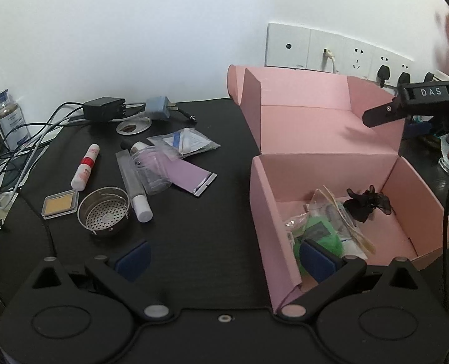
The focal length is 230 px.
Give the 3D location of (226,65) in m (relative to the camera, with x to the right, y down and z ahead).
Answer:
(0.003, -0.219, 0.401)

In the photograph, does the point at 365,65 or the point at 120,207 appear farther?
the point at 365,65

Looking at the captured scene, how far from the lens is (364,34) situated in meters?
0.37

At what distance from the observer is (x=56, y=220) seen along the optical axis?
201 millimetres

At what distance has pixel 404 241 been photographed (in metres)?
0.19

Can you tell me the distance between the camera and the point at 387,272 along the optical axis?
0.227 ft

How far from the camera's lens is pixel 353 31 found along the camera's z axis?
0.36 meters

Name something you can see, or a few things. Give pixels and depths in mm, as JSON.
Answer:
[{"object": "black desk", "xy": [211, 234], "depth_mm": 201}, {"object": "plastic pouch", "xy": [186, 141], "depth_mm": 287}, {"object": "open box", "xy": [333, 184], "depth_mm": 223}, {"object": "white cap", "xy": [142, 209], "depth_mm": 201}, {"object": "lilac sachet", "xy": [190, 176], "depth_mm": 249}, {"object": "small yellow-filled case", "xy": [60, 203], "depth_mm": 212}]

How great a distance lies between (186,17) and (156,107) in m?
0.18

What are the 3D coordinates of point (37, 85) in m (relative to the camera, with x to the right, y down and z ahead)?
(-0.395, -0.208, 0.344)

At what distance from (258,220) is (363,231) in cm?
11.3

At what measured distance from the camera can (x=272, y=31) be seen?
1.185ft

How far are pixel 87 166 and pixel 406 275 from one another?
0.30 metres

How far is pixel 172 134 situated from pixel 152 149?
0.05 metres

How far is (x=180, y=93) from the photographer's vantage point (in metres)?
0.42

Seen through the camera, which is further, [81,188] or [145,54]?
[145,54]

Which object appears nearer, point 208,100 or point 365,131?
point 365,131

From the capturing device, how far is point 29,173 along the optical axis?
257mm
